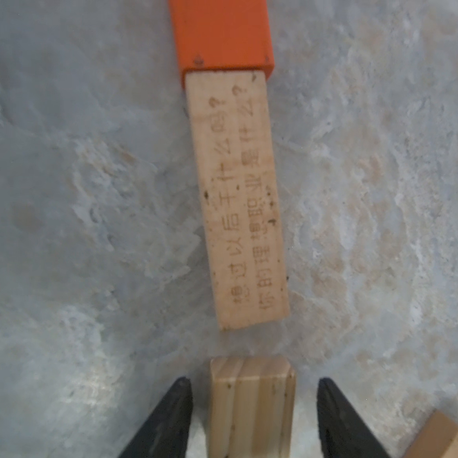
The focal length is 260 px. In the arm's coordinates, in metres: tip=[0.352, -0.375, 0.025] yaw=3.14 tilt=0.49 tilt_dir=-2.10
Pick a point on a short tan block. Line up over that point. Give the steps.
Short tan block: pixel (250, 415)
Spot straight below the gripper: (255, 388)
Error right in the image ≈ -0.003 m
Error up in the image ≈ -0.006 m
Image right, in the arm's axes = (cos(yaw), sin(yaw)) = (cos(3.14), sin(3.14)) = (-1.000, 0.002)
Image up, in the arm's axes = (-sin(yaw), cos(yaw)) = (-0.002, -1.000)
Move = error right × image right + error up × image up = -0.003 × (-1.000, 0.002) + (-0.006) × (-0.002, -1.000) = (0.003, 0.006) m
Goal = tip + move = (0.352, -0.375) + (0.003, 0.006) = (0.355, -0.369) m
Length of the move = √(0.003² + 0.006²) = 0.007 m
Lined up already (within 0.02 m)? 0.007 < 0.02, so yes
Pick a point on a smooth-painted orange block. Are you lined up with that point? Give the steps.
Smooth-painted orange block: pixel (220, 32)
Spot straight below the gripper: (255, 388)
Error right in the image ≈ -0.012 m
Error up in the image ≈ 0.108 m
Image right, in the arm's axes = (cos(yaw), sin(yaw)) = (cos(3.14), sin(3.14)) = (-1.000, 0.002)
Image up, in the arm's axes = (-sin(yaw), cos(yaw)) = (-0.002, -1.000)
Move = error right × image right + error up × image up = -0.012 × (-1.000, 0.002) + 0.108 × (-0.002, -1.000) = (0.012, -0.108) m
Goal = tip + move = (0.352, -0.375) + (0.012, -0.108) = (0.364, -0.483) m
Length of the move = √(0.012² + (-0.108)²) = 0.109 m
Lined up (within 0.02 m)? 0.109 ≥ 0.02, so no
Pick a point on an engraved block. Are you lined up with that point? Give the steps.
Engraved block: pixel (238, 199)
Spot straight below the gripper: (255, 388)
Error right in the image ≈ -0.007 m
Error up in the image ≈ 0.063 m
Image right, in the arm's axes = (cos(yaw), sin(yaw)) = (cos(3.14), sin(3.14)) = (-1.000, 0.002)
Image up, in the arm's axes = (-sin(yaw), cos(yaw)) = (-0.002, -1.000)
Move = error right × image right + error up × image up = -0.007 × (-1.000, 0.002) + 0.063 × (-0.002, -1.000) = (0.007, -0.063) m
Goal = tip + move = (0.352, -0.375) + (0.007, -0.063) = (0.359, -0.438) m
Length of the move = √(0.007² + (-0.063)²) = 0.063 m
Lined up (within 0.02 m)? 0.063 ≥ 0.02, so no
